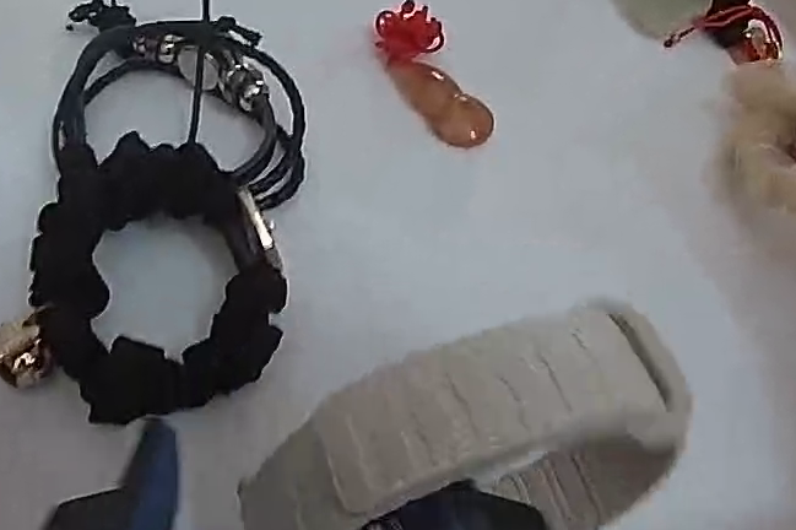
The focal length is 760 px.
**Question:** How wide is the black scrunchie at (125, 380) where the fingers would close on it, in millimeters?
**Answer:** Looks like 53 mm.

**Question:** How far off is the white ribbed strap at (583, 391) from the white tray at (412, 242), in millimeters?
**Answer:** It comes to 99 mm.

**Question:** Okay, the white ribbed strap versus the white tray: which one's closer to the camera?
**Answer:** Looks like the white ribbed strap.

